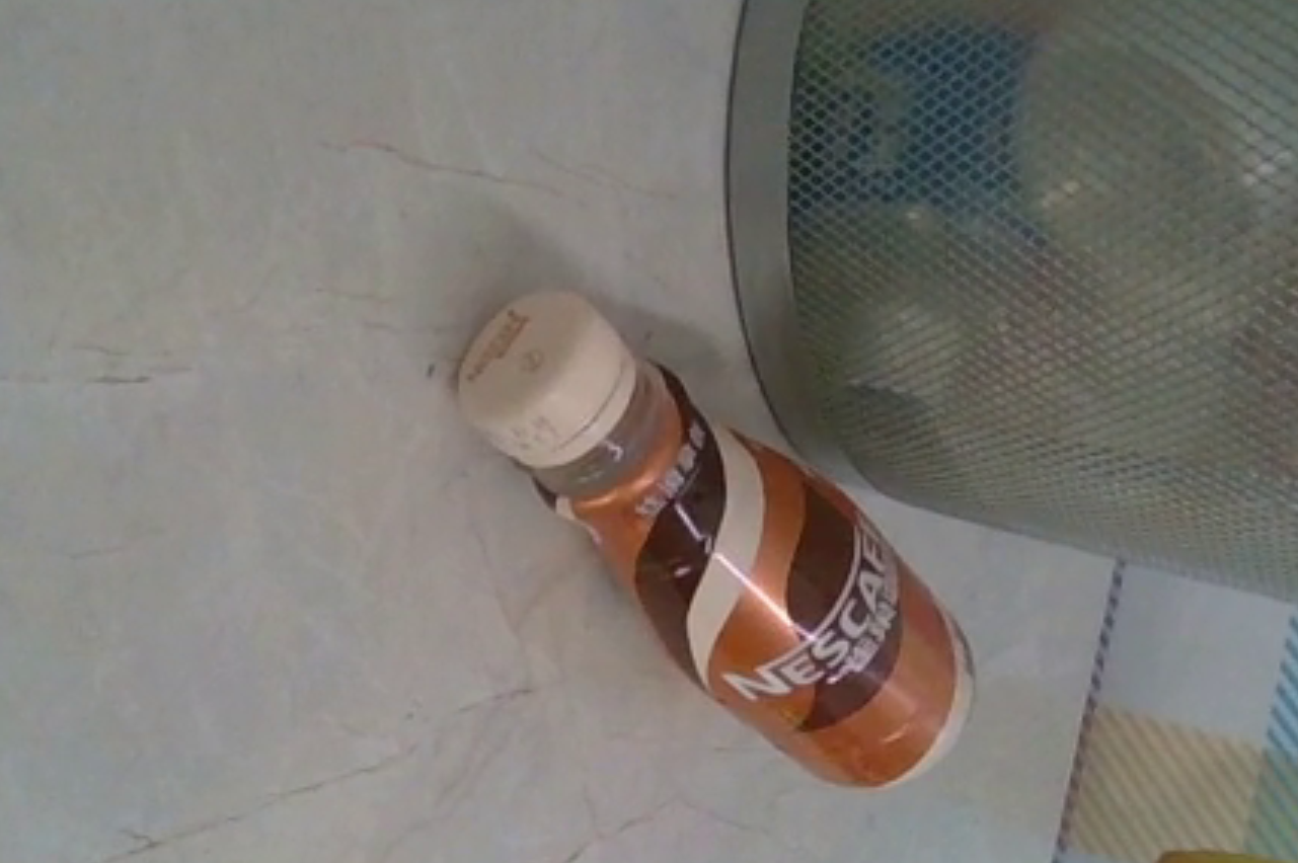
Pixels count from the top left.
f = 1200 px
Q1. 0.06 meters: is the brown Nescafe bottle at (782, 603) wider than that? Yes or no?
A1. No.

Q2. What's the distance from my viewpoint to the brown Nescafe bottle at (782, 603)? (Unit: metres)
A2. Around 0.255 meters.

